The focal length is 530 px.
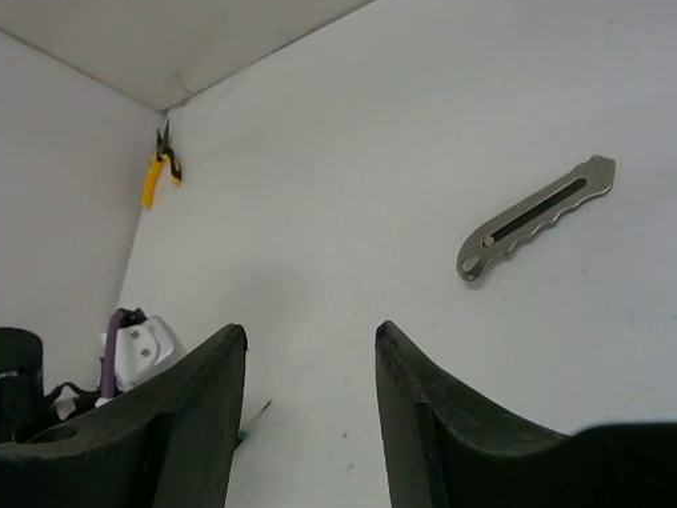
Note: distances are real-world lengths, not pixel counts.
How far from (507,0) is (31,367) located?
1.611 feet

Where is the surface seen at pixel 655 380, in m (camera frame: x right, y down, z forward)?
(0.190, 0.076, 0.315)

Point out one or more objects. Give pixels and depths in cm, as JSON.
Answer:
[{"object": "yellow pliers", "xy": [159, 168], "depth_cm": 87.0}]

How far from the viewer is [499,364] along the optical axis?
38.5 centimetres

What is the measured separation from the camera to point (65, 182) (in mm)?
813

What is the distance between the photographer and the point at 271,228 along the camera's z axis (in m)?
0.623

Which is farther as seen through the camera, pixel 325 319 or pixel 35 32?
pixel 35 32

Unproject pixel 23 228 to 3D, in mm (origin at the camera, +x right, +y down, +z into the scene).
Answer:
(-465, -37, 763)

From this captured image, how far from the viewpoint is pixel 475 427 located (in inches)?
2.90

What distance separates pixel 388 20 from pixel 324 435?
17.49 inches

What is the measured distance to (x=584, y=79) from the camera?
0.407m

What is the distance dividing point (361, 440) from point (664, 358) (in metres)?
0.239

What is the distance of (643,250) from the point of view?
34.2 centimetres

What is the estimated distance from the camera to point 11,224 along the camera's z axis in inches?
29.61

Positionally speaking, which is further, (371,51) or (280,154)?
(280,154)

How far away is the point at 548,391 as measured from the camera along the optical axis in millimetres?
355

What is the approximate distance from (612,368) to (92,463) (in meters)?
0.348

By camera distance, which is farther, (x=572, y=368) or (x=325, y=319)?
(x=325, y=319)
